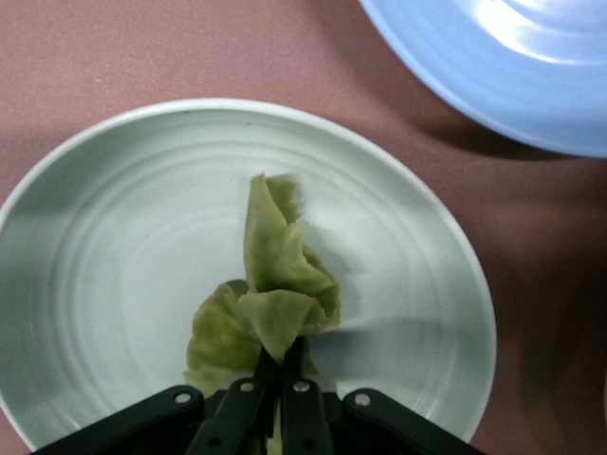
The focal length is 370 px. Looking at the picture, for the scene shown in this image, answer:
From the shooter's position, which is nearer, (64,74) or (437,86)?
(437,86)

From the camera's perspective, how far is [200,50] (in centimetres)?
13.1

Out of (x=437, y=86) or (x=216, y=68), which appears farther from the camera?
(x=216, y=68)

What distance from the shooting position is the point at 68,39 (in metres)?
0.132

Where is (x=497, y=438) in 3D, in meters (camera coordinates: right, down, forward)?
(0.092, 0.100, 0.175)

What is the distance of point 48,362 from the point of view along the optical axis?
0.513 feet

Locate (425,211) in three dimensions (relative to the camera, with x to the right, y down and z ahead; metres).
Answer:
(0.040, -0.007, 0.123)

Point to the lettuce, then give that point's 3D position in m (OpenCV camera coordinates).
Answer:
(280, 285), at (-0.010, 0.020, 0.139)

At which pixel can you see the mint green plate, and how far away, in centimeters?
[124,238], 14.7 centimeters

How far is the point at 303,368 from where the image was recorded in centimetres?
13.9

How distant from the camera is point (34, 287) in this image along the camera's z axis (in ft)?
0.478

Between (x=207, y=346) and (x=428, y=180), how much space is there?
0.109 meters

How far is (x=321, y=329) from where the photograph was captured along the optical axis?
0.142 metres

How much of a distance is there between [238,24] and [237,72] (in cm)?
1.6

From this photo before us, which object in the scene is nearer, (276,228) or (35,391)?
(276,228)

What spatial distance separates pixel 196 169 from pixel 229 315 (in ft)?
0.190

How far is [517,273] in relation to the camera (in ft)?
0.493

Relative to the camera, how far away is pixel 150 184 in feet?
0.450

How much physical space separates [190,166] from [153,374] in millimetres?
98
